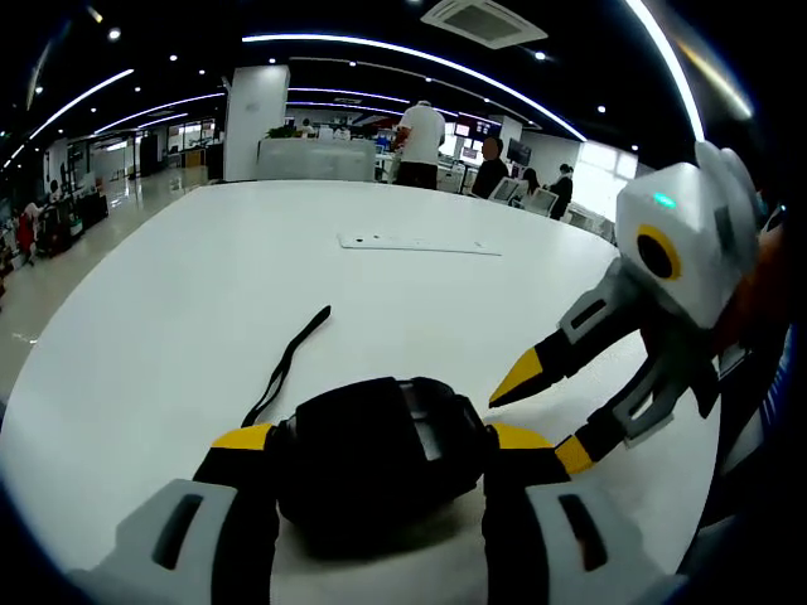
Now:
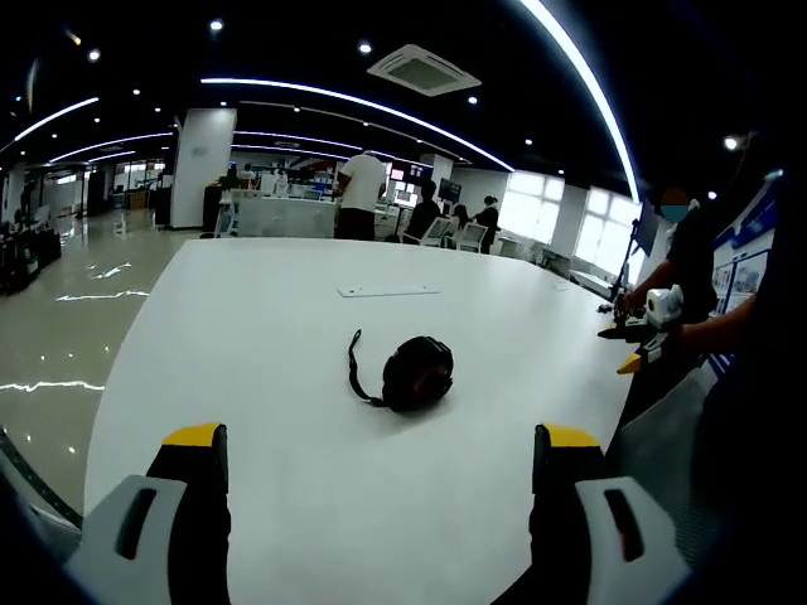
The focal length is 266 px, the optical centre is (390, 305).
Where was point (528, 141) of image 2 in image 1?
[601, 108]
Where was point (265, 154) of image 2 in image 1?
[325, 110]
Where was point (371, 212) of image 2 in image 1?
[433, 166]
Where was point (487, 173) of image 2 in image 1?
[558, 140]
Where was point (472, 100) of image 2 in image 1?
[538, 55]
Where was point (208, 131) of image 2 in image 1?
[259, 88]
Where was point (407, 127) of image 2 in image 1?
[472, 84]
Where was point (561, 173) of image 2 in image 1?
[635, 149]
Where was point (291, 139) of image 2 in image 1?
[351, 95]
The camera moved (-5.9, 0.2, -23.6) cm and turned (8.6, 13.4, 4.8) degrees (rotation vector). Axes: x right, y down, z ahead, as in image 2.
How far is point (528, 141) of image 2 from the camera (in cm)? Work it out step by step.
Same point in image 1: (601, 108)
Lens distortion: too large to triangulate
Depth by eye ~ 397.5 cm
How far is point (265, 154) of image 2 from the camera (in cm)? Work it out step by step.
Same point in image 1: (325, 110)
Lens distortion: too large to triangulate
Depth by eye ~ 539.4 cm
